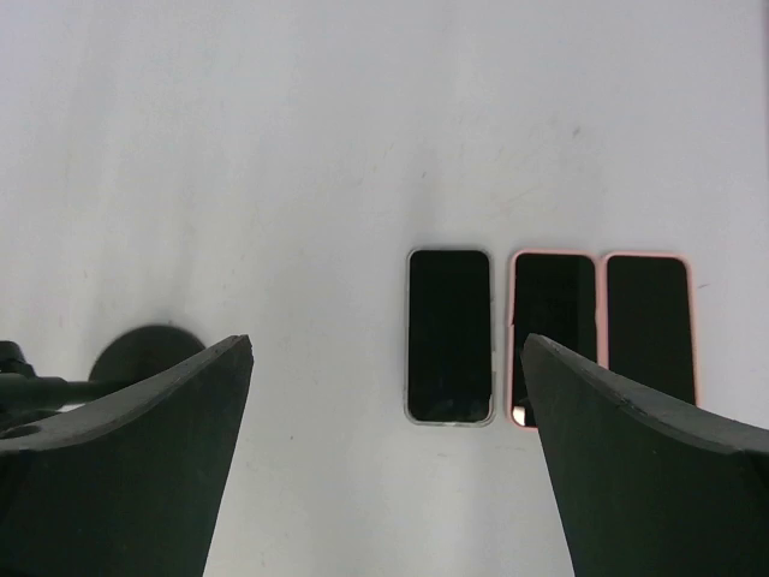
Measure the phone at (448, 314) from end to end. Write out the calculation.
Real size ≈ 14.7 cm
Edges: (448, 250), (448, 423)
Size in pixels = 423 - 250 = 173 px
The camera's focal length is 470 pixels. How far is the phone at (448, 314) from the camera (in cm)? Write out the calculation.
Distance = focal length × real size / size in pixels = 470 × 14.7 / 173 = 39.9 cm
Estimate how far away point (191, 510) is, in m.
0.106
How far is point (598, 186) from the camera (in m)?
0.420
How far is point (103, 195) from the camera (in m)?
0.450
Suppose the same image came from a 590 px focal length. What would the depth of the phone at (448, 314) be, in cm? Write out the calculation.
Distance = focal length × real size / size in pixels = 590 × 14.7 / 173 = 50.1 cm
